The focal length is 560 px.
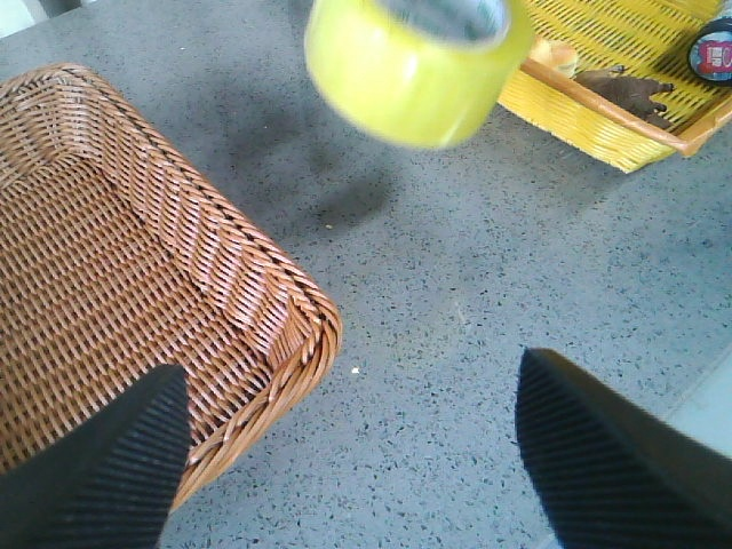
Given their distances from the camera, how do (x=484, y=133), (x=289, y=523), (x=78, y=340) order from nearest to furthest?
(x=289, y=523) < (x=78, y=340) < (x=484, y=133)

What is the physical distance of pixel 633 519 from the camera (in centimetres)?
7.4

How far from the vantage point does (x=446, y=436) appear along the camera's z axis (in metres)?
0.304

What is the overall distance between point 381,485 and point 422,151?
249mm

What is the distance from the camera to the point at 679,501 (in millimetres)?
65

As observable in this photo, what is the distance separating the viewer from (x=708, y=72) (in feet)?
1.438

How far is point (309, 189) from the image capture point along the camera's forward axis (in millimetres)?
420

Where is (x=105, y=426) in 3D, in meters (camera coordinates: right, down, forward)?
(-0.039, 0.026, 0.084)

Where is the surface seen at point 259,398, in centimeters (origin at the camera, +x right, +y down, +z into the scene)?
(-4.9, 6.8, 25.5)

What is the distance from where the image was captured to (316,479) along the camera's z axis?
293 mm

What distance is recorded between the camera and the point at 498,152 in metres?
0.431

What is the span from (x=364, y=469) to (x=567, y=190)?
9.48 inches

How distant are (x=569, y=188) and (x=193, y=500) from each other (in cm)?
31.3

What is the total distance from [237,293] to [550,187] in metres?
0.234

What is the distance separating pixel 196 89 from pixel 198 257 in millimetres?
218

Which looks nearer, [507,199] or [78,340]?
[78,340]

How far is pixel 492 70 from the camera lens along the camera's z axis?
0.228 meters

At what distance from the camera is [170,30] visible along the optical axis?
0.562 meters

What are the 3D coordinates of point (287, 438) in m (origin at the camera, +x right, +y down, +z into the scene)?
(-0.043, 0.103, 0.307)

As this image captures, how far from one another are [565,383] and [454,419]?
0.228 meters

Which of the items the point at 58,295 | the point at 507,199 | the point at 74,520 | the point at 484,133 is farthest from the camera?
the point at 484,133

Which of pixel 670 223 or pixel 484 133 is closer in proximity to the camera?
pixel 670 223
